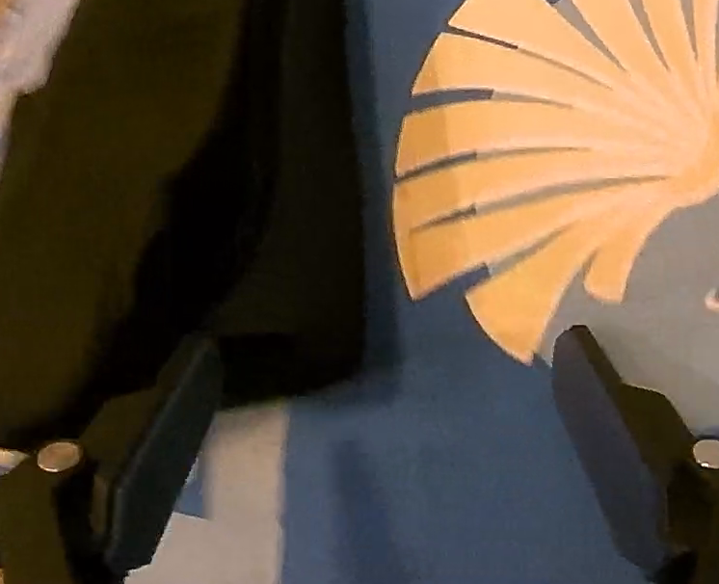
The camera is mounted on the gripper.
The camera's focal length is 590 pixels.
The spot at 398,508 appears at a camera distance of 13 centimeters.
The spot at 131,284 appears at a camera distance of 14 centimeters.
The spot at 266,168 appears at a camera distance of 14 centimeters.
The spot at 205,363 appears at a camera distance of 11 centimeters.
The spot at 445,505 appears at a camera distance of 13 centimeters.
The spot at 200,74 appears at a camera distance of 15 centimeters.
